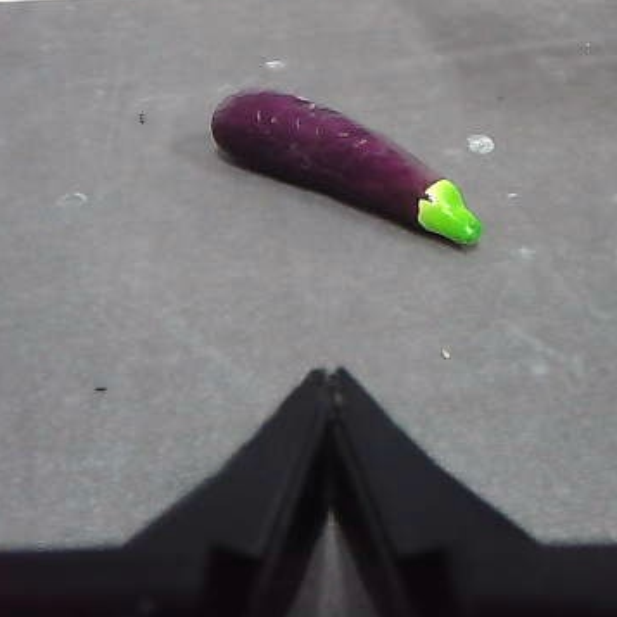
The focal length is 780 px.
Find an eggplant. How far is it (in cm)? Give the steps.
Position in the image: (282, 135)
Endpoints: (338, 198), (364, 127)
Size in pixels = sqrt((364 - 338)^2 + (198 - 127)^2) = 76 px
True size: about 3.8 cm
Distance from the camera = focal length * true size / size in pixels = 780 * 3.8 / 76 = 39.0 cm
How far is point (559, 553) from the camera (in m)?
0.056
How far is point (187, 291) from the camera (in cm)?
34.2
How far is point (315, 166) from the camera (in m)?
0.397
